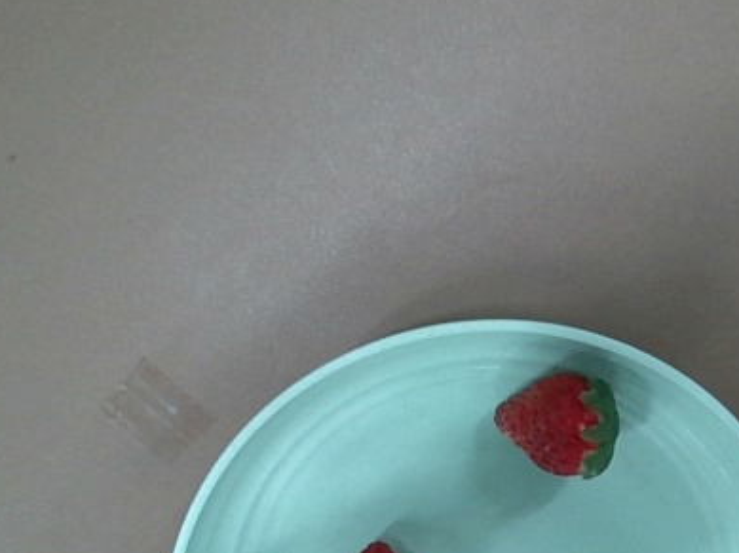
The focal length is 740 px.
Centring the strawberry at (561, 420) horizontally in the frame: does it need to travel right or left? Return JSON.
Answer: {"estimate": "left"}
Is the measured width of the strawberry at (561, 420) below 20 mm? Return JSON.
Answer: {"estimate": false}
